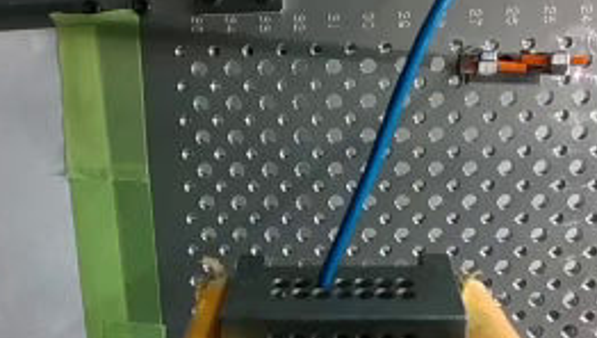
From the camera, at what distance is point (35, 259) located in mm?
444

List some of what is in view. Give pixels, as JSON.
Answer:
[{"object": "blue cable", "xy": [393, 124]}, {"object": "connector", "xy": [342, 314]}]

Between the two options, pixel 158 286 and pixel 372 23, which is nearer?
pixel 372 23

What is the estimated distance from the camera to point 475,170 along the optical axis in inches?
15.82

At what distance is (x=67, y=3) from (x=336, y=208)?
0.200 meters

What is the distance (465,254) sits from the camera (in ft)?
1.334

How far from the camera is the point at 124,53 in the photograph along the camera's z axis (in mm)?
416

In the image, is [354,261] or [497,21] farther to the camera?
[354,261]

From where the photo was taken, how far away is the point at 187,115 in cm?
41.7

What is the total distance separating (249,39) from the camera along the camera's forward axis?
40.6 cm

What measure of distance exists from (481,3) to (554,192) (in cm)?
11.6

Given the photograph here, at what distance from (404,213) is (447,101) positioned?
2.77 inches

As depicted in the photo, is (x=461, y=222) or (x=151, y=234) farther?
(x=151, y=234)

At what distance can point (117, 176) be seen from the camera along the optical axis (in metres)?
0.428

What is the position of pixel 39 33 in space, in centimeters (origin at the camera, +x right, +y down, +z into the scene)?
(-15.3, -8.0, 42.1)

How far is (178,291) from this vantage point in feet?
1.424

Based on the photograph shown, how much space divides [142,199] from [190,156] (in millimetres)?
41

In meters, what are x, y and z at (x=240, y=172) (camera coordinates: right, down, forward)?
(-0.035, 0.002, 0.417)
